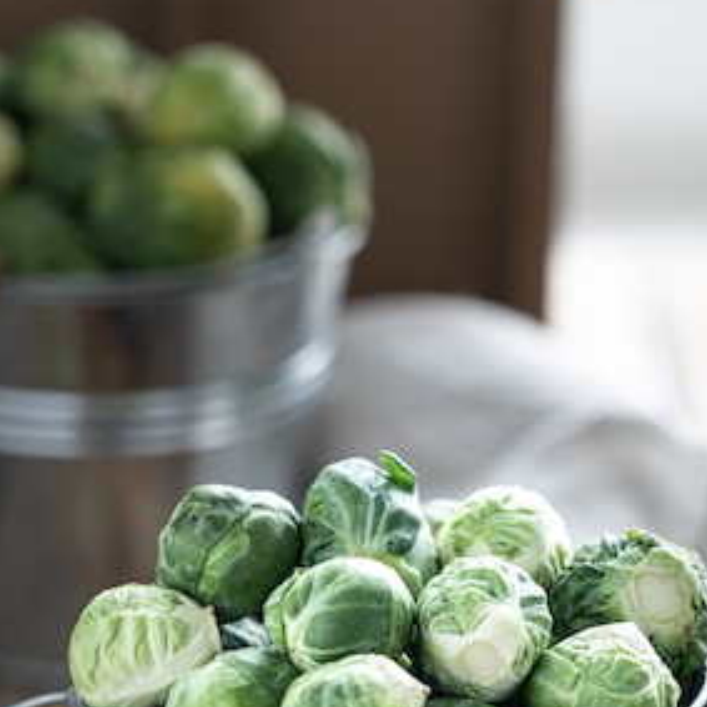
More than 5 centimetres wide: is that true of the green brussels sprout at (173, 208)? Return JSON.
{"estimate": false}
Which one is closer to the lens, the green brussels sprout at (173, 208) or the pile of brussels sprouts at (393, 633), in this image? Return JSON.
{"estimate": "pile of brussels sprouts"}
